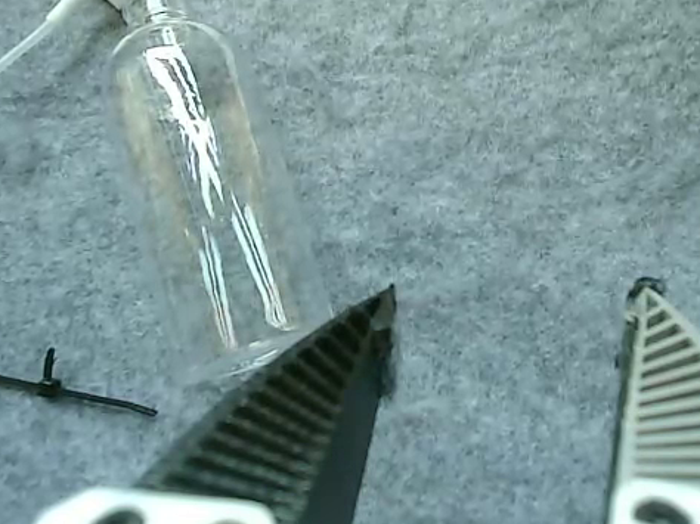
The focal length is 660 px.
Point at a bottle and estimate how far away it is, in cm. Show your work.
Location: (226, 233)
Opposite edges: (139, 192), (276, 149)
Size in the image = sqrt((276 - 139)^2 + (192 - 149)^2) = 144 px
True size ≈ 4.3 cm
Distance from the camera = focal length * true size / size in the image = 660 * 4.3 / 144 = 19.7 cm
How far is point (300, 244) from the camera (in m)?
0.19
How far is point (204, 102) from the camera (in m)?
0.18
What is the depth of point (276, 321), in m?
0.19
